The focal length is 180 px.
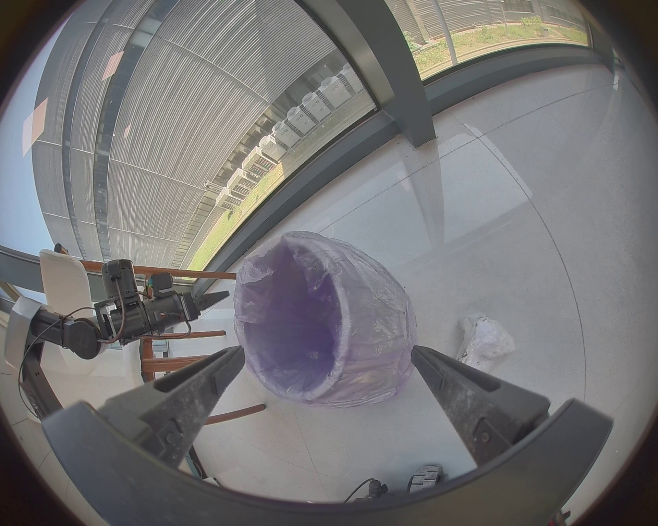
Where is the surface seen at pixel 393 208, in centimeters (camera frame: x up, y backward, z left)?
(13.0, -38.6, -15.0)

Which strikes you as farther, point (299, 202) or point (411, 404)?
point (299, 202)

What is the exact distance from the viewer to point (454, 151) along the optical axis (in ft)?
1.000

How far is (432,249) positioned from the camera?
0.326 metres

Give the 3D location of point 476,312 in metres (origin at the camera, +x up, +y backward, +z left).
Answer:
(-0.087, -0.259, -0.272)

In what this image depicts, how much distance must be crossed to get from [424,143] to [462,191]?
0.158 metres

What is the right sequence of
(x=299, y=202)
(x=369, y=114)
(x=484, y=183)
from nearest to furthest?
(x=484, y=183) → (x=369, y=114) → (x=299, y=202)

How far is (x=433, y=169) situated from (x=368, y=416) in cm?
59.3

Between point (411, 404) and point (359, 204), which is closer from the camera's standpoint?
point (411, 404)

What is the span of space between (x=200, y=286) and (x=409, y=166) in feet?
4.043

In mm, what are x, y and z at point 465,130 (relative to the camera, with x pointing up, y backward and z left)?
(312, -285, -323)

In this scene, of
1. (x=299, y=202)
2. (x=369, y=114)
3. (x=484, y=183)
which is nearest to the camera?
(x=484, y=183)

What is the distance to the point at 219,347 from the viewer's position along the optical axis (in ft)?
2.624

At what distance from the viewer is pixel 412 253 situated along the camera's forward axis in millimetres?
349

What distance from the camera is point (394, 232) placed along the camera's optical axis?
0.377m

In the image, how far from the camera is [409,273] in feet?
1.143

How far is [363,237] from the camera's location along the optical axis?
16.62 inches

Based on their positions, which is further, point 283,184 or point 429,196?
point 283,184

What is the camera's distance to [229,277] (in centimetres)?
66.4

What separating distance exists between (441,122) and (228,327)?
1.100m

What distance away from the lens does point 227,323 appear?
770 mm

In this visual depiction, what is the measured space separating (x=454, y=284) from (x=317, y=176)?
0.441m

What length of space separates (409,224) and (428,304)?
17.1 centimetres
